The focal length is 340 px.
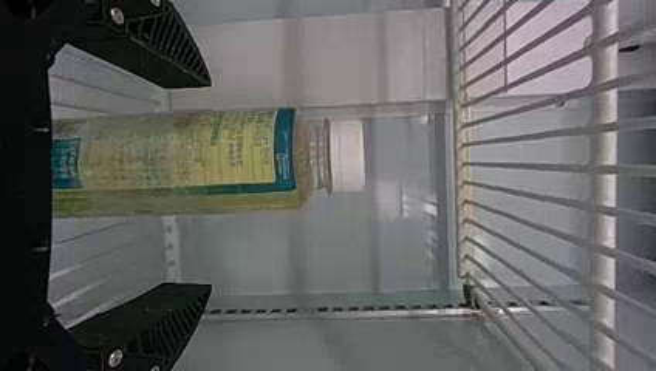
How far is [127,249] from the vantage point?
0.333 m

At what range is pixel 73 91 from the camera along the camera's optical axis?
0.966 ft

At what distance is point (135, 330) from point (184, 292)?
49mm

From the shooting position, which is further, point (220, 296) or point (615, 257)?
point (220, 296)

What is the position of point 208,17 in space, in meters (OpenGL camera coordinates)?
(-0.124, 0.165, -0.330)

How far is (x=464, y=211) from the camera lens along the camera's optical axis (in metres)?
0.306

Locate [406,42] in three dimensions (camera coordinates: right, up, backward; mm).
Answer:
(68, 132, -311)

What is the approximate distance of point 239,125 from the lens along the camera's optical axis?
161 mm

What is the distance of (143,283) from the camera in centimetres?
33.4

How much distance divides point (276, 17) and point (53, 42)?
274 millimetres

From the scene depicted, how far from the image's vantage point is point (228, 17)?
329 millimetres

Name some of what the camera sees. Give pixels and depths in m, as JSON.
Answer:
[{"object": "green bottle", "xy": [178, 158], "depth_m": 0.159}]

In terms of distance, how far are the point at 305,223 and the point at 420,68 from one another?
0.188 metres

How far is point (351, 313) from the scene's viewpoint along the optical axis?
294mm

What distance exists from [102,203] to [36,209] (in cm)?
9.7

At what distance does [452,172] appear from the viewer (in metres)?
0.337

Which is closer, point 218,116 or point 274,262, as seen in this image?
point 218,116

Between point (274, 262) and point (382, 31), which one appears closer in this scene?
point (382, 31)
